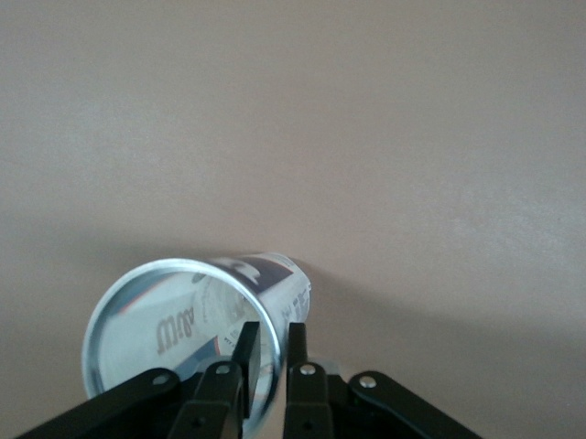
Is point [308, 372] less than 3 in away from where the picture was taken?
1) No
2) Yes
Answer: 1) No
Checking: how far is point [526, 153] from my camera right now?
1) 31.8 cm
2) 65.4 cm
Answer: 1) 31.8 cm
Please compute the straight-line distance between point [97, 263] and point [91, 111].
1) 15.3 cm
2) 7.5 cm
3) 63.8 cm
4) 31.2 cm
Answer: 1) 15.3 cm
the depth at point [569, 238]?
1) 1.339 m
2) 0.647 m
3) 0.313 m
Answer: 3) 0.313 m
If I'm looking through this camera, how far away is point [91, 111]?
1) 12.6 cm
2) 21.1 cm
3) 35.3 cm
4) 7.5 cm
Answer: 3) 35.3 cm
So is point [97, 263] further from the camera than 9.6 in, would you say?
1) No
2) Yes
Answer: 2) Yes
